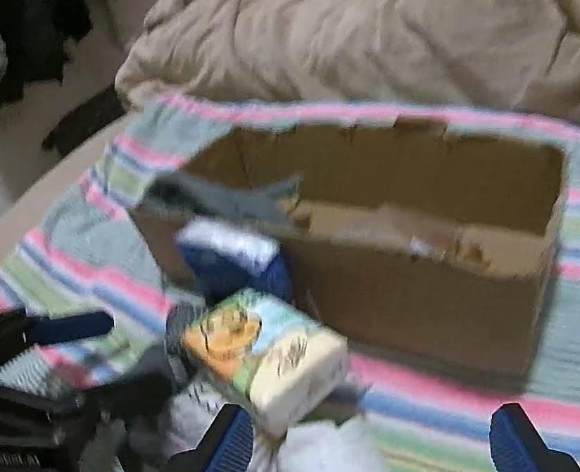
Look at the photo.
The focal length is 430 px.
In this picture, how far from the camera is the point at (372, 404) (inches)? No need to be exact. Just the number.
8
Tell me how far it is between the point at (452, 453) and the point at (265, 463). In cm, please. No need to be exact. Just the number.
8
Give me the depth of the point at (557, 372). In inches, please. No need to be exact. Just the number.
7
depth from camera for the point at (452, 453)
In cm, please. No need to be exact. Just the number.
17
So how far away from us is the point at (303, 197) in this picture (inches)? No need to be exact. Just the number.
14
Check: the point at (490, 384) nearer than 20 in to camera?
Yes
